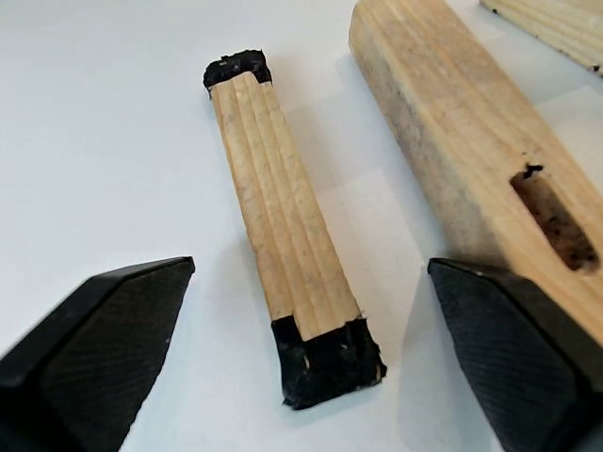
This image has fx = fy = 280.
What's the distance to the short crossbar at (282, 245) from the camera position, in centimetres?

9.0 cm

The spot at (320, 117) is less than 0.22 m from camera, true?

yep

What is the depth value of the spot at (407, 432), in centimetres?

7.8 cm

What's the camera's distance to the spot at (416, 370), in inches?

3.3 in

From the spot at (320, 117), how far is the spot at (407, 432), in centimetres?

12.1 cm

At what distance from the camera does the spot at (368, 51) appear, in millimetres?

117 mm

